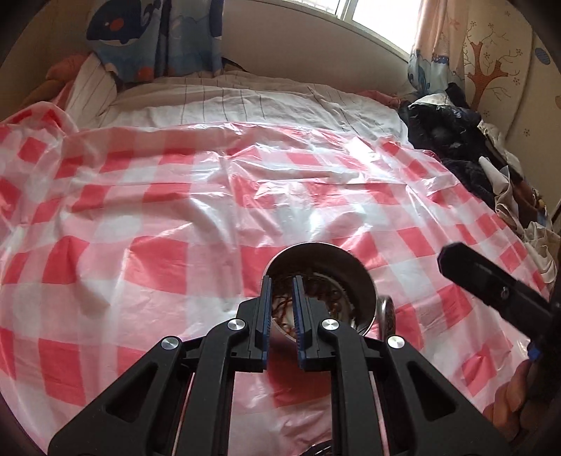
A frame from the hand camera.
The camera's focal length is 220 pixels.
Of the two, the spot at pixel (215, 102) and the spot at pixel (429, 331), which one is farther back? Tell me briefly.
The spot at pixel (215, 102) is further.
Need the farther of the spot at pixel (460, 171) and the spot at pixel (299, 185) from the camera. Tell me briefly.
The spot at pixel (460, 171) is the farther one.
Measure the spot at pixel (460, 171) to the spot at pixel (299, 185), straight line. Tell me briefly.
Straight line: 581 millimeters.
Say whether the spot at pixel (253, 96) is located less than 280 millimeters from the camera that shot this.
No.
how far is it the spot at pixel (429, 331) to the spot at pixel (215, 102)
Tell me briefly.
About 659 millimeters.
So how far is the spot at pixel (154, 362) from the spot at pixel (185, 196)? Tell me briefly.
Roughly 200 millimeters.
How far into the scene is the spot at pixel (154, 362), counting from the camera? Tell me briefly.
54 millimeters.
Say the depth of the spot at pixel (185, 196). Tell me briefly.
226 millimeters, roughly.
